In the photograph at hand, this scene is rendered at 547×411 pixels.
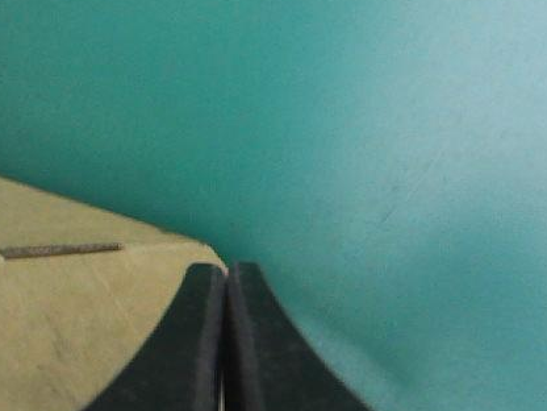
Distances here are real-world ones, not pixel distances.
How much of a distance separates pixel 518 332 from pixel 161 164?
0.172 m

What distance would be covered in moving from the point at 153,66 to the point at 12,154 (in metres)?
0.097

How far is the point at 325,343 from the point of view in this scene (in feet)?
0.952

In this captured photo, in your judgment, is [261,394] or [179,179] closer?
[261,394]

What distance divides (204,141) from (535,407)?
0.571 ft

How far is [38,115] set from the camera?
34.4 centimetres

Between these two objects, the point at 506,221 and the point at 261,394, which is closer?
the point at 261,394

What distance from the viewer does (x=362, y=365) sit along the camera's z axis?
285mm

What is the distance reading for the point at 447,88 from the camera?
27.7cm

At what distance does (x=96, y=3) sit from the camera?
335 mm

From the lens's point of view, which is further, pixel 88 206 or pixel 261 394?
pixel 88 206

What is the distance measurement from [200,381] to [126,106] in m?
0.263

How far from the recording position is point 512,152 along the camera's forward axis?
0.269 metres

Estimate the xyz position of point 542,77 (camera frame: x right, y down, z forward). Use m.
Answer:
(0.106, -0.051, 0.266)

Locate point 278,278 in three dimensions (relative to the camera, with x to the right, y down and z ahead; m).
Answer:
(0.002, 0.032, 0.298)

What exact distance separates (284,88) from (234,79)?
0.026 meters

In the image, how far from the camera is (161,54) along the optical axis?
0.321 metres

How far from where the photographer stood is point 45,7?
34.5 cm

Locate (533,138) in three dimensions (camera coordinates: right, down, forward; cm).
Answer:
(10.2, -2.7, 26.7)

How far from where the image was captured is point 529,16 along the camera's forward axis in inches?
10.58

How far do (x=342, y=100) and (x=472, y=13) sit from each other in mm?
64
